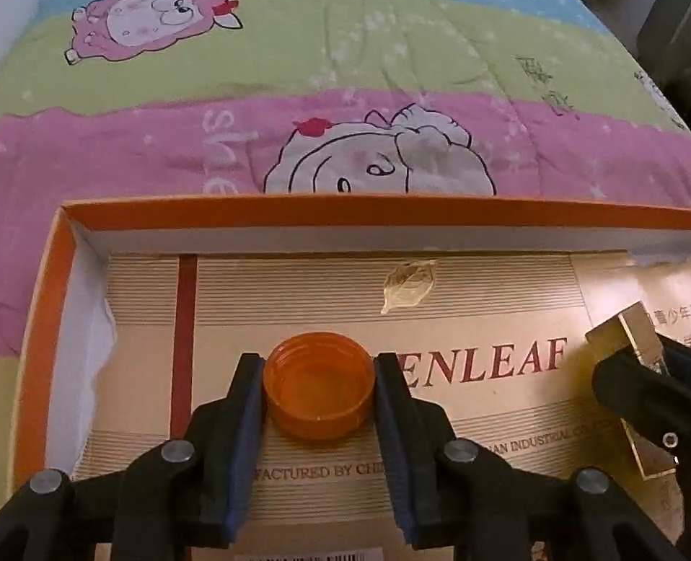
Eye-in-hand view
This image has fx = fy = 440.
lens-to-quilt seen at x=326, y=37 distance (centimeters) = 22.4
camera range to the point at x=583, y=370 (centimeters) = 14.2
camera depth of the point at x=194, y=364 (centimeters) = 12.8
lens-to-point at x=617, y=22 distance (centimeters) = 154.8
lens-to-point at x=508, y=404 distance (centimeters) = 13.3
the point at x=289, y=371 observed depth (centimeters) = 12.1
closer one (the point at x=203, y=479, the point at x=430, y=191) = point at x=203, y=479
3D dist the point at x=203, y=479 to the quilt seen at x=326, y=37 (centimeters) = 23.1
